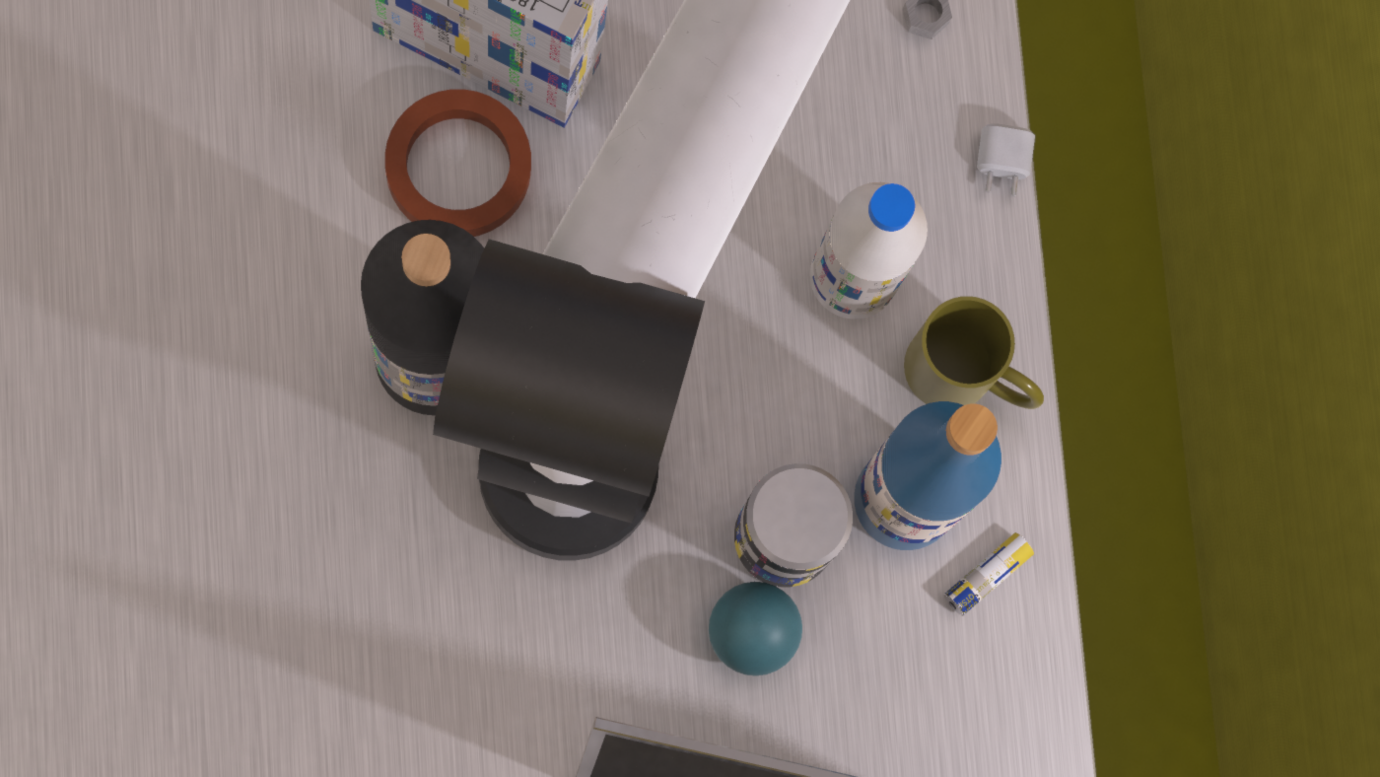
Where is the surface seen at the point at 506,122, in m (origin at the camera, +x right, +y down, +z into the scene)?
(-0.135, -0.195, 2.099)

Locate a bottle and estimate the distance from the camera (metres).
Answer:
[867, 249], 1.954 metres

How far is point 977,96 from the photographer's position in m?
2.153

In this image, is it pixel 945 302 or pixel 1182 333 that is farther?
pixel 1182 333

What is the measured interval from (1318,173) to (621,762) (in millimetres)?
983

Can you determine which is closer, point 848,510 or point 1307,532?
point 848,510

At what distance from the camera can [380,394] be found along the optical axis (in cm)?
207.9

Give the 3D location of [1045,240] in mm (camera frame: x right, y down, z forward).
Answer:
(387, -162, 3112)

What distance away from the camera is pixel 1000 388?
2.085m

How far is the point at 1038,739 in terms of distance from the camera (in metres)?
2.065

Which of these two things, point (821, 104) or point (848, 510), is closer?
point (848, 510)

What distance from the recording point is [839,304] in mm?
2081

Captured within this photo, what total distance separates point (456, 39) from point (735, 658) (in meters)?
0.483

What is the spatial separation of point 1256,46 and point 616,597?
99.8 cm

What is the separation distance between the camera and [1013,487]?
209.8cm

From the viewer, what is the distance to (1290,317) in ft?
8.715

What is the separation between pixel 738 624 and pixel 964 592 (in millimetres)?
175

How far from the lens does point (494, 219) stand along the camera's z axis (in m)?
2.085
